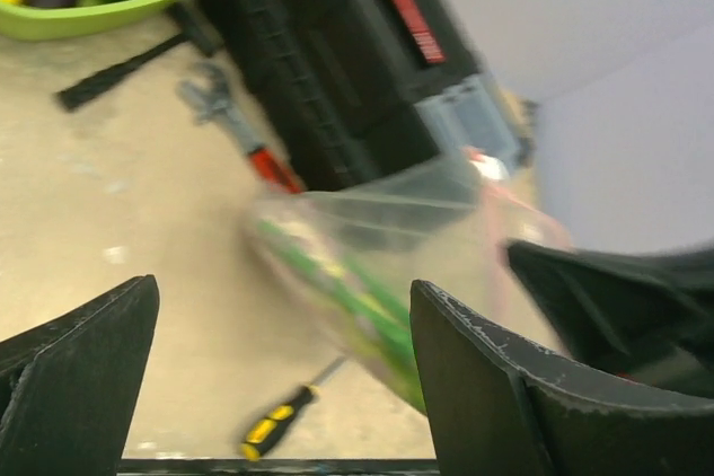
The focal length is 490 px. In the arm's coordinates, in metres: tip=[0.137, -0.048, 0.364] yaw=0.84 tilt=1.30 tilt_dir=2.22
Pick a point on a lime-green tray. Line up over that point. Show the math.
Lime-green tray: at (26, 24)
Going straight down, the gripper lands at: (64, 367)
Gap right in the picture ≈ -0.095 m
Gap up in the picture ≈ 0.279 m
Picture right, in the arm's axes = (cos(yaw), sin(yaw)) = (cos(0.84), sin(0.84)) = (0.667, 0.745)
Picture up, in the arm's axes = (-sin(yaw), cos(yaw)) = (-0.745, 0.667)
Move = gap right * picture right + gap up * picture up = -0.095 * (0.667, 0.745) + 0.279 * (-0.745, 0.667) = (-0.271, 0.115) m
Goal = tip + move = (0.137, -0.048) + (-0.271, 0.115) = (-0.134, 0.067) m
Length of the move = sqrt((-0.271)^2 + 0.115^2) = 0.294 m
Already lined up (within 0.02 m)? 0.294 >= 0.02, so no
